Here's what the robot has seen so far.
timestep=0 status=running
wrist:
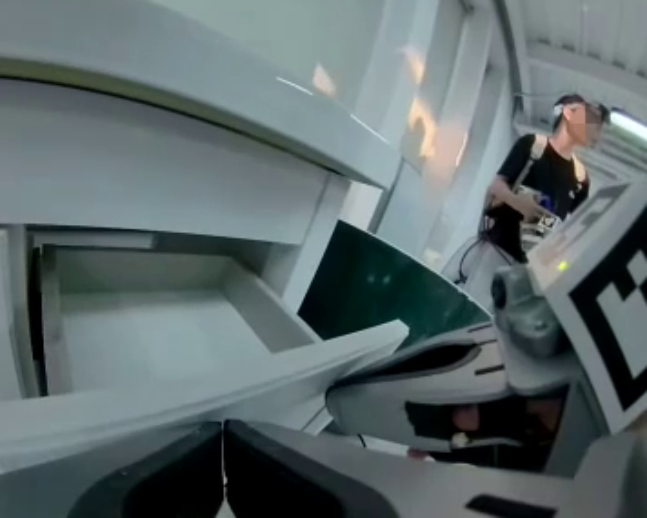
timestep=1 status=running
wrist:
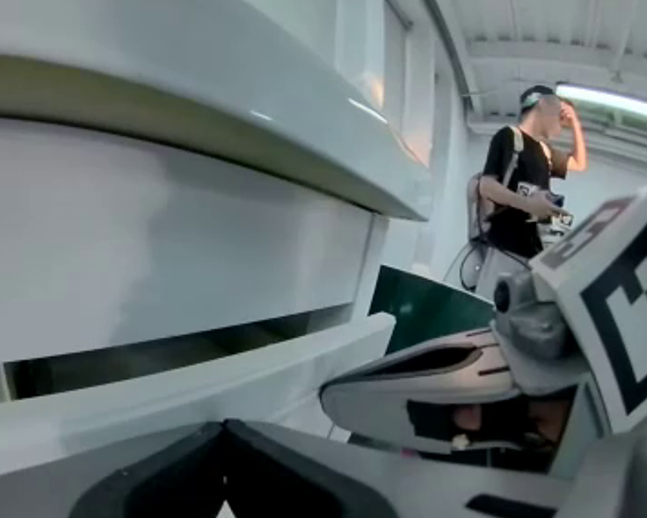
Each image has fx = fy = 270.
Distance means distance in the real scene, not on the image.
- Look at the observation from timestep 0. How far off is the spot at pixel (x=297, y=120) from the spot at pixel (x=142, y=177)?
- 119 millimetres.
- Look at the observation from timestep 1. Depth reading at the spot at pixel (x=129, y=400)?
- 75 millimetres.
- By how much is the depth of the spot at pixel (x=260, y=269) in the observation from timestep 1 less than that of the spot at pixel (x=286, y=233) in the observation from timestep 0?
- 144 millimetres.
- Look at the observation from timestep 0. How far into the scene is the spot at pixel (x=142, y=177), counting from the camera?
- 158 millimetres.
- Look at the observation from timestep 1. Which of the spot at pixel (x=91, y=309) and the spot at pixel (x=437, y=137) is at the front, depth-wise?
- The spot at pixel (x=91, y=309).
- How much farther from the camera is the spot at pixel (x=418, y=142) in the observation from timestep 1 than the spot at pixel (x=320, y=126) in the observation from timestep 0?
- 1870 millimetres.
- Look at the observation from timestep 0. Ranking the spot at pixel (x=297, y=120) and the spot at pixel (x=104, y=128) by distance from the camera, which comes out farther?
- The spot at pixel (x=297, y=120).
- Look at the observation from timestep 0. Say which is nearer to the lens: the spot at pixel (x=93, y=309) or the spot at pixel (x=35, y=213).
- The spot at pixel (x=35, y=213).
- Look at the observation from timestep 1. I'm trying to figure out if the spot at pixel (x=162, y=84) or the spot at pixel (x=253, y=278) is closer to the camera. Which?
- The spot at pixel (x=162, y=84).
